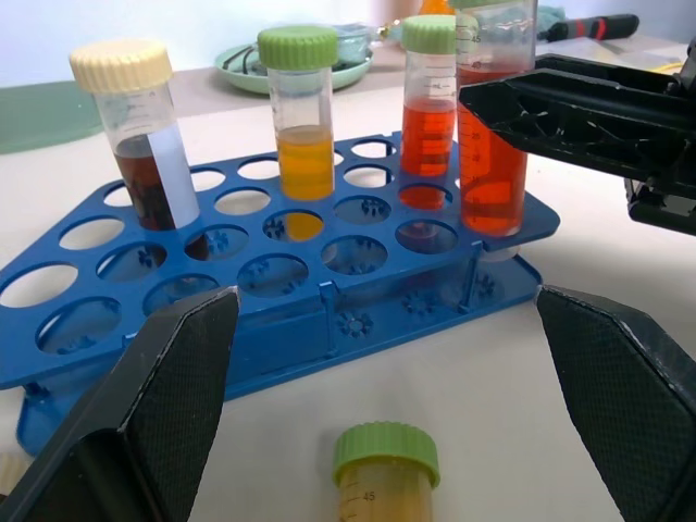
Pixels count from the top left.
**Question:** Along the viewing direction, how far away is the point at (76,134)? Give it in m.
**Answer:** 0.387

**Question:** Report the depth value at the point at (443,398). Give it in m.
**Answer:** 0.169

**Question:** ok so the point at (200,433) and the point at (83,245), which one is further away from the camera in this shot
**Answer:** point at (83,245)

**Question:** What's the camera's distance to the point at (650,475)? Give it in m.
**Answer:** 0.064

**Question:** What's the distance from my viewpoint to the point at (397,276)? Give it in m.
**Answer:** 0.175

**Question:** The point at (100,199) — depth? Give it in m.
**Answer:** 0.221

